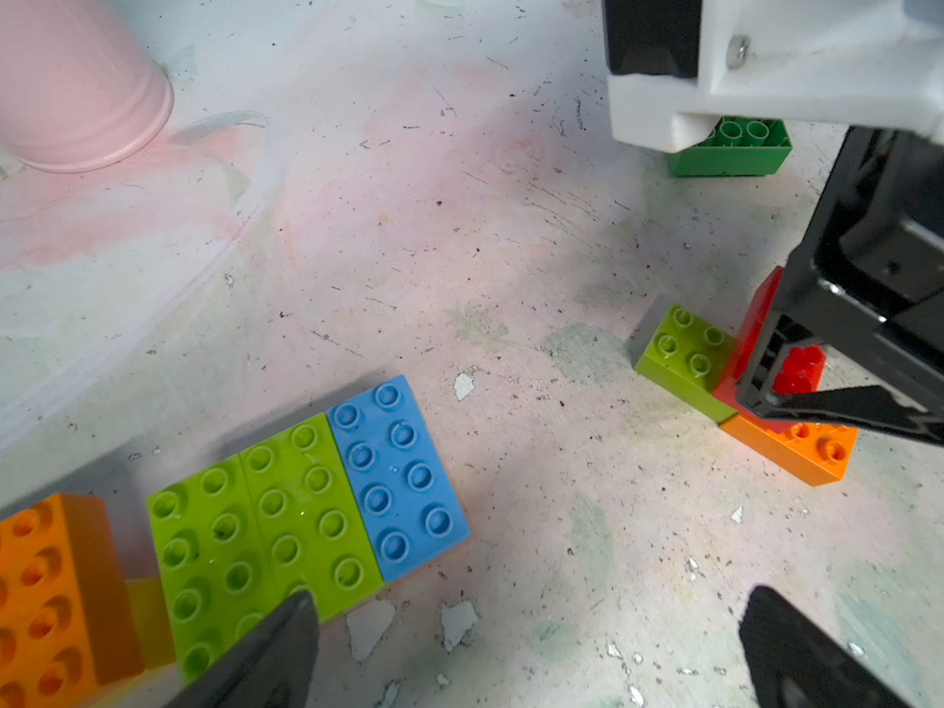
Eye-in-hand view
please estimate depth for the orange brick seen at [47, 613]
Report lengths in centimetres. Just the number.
13.7

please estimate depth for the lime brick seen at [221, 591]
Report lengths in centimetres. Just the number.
14.3

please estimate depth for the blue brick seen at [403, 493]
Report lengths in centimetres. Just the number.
15.7

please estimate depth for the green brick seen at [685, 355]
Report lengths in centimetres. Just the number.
19.9

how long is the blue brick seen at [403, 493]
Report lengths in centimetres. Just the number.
6.2

